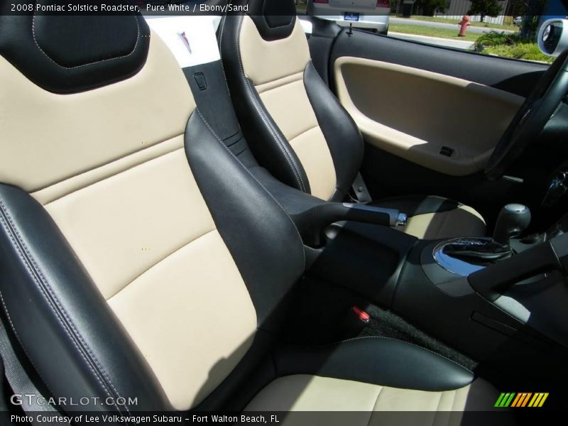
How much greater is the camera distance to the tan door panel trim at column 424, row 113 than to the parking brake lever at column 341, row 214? 0.53m
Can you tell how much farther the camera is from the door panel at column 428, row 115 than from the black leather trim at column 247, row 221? 0.61m
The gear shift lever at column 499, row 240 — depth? 1.22m
